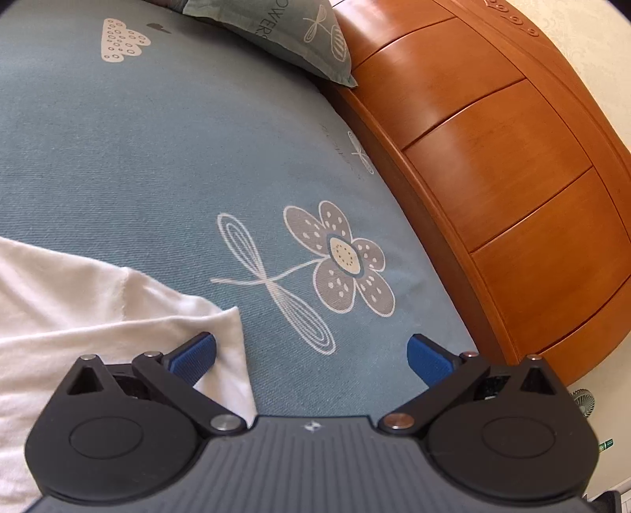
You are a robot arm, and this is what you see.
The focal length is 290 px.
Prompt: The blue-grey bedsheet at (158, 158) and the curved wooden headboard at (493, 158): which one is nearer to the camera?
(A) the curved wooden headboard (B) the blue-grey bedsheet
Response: (B) the blue-grey bedsheet

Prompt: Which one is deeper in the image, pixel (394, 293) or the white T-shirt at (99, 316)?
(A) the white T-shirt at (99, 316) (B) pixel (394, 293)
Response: (B) pixel (394, 293)

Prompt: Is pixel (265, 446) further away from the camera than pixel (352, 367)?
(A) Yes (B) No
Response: (B) No

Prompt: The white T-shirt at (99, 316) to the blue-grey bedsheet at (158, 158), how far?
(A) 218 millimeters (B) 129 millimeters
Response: (B) 129 millimeters

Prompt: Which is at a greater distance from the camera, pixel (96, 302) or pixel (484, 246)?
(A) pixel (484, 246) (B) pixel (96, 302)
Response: (A) pixel (484, 246)

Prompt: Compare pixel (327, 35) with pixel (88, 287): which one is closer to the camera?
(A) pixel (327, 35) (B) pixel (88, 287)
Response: (B) pixel (88, 287)

